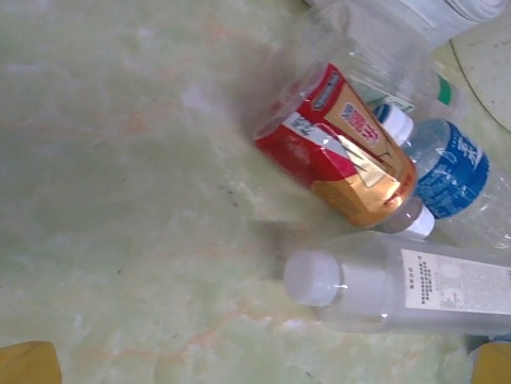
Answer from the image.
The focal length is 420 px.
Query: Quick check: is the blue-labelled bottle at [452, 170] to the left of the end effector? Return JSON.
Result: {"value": false}
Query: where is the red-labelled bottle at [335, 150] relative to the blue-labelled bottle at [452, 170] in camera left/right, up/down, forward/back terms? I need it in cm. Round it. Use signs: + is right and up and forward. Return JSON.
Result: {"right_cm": -9, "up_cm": 1, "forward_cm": -5}
